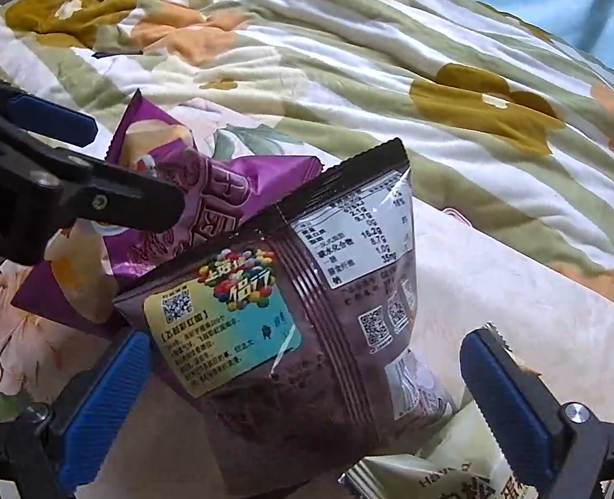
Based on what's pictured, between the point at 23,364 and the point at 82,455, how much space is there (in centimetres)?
14.6

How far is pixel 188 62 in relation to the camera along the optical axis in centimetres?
55.8

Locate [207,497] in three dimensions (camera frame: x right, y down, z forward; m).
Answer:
(-0.044, 0.114, 0.137)

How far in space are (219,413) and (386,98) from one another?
493 millimetres

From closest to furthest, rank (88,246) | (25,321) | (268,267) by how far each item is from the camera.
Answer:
(268,267) < (88,246) < (25,321)

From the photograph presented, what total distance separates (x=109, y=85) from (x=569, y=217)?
0.72 meters

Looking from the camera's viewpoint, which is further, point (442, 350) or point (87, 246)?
point (442, 350)

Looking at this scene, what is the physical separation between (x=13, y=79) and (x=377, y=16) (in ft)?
2.26

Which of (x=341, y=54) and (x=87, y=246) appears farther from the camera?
(x=341, y=54)

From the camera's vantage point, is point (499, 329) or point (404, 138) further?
point (404, 138)

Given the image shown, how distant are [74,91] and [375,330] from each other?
2.041ft

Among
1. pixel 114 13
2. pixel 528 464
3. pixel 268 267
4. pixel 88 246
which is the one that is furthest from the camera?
pixel 114 13

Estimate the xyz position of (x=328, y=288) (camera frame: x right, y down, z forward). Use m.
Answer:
(0.006, 0.011, 0.105)

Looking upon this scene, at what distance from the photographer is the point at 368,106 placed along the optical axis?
0.49 meters

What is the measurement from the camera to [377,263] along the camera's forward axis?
10.9cm

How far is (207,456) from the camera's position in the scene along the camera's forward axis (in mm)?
146

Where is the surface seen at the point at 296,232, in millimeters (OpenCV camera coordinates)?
(-3, -5, 108)

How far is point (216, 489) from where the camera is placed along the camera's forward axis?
13.9 centimetres

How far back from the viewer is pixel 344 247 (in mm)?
107

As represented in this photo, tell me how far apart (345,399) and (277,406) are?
2.2 cm

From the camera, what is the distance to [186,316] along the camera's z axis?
0.11 meters

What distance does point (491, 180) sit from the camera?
42.6cm

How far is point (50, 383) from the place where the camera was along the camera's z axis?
154mm
